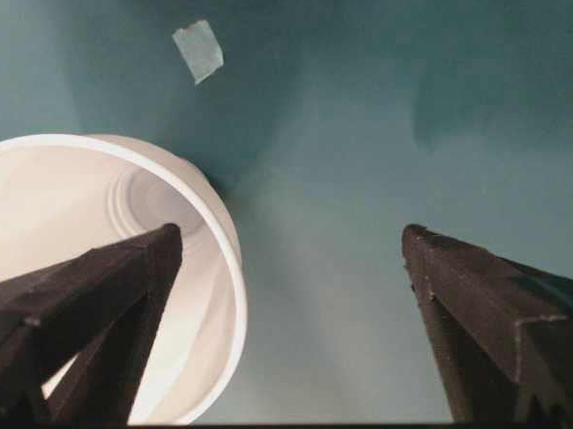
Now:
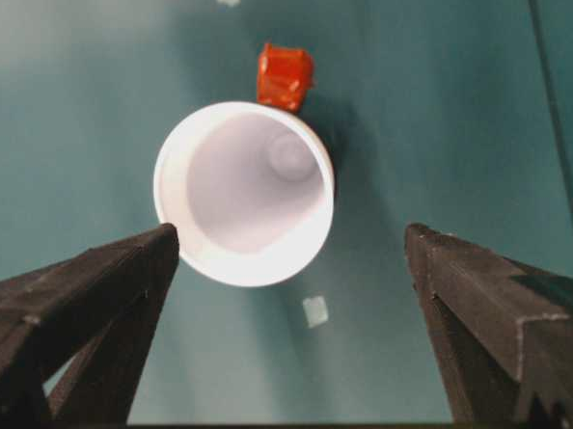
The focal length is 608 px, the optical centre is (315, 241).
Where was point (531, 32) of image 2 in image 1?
out of view
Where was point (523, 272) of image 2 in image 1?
on the gripper
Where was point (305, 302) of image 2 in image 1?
[182, 29]
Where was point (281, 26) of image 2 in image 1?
out of view
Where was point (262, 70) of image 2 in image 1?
out of view
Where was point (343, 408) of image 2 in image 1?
[296, 216]
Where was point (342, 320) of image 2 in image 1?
[257, 51]
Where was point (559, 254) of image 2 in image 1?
out of view
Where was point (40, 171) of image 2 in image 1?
out of view
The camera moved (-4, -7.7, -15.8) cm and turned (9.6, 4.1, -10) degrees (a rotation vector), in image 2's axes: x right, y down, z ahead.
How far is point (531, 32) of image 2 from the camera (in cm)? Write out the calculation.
Same point in image 1: out of view, so can't triangulate
Depth ≈ 31.7 cm
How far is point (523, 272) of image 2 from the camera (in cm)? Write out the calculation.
Same point in image 1: it moves with the camera, so can't triangulate
Depth ≈ 8.6 cm
